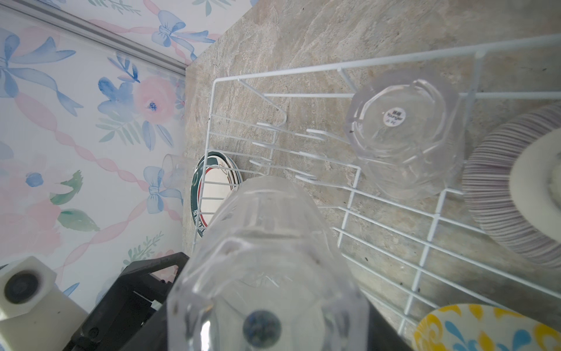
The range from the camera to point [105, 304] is 18.5 cm.
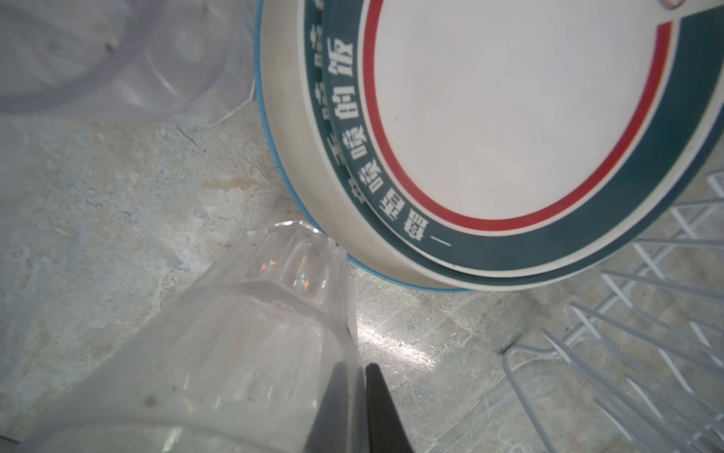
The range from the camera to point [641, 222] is 12.7 cm.
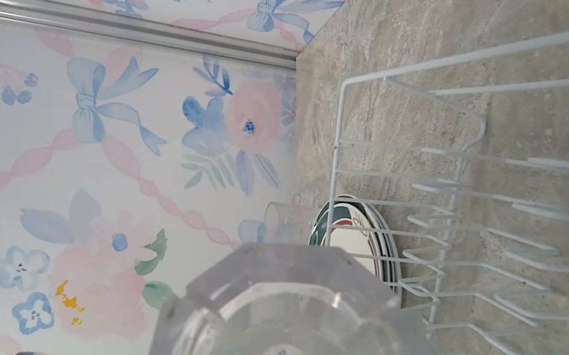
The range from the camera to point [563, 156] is 26.1 cm.
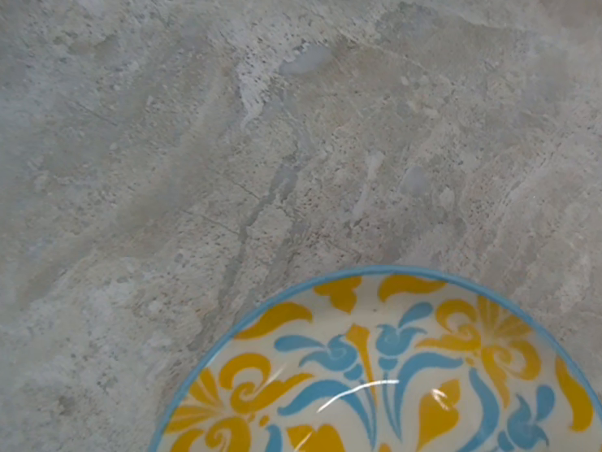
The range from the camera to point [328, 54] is 21.2 cm.
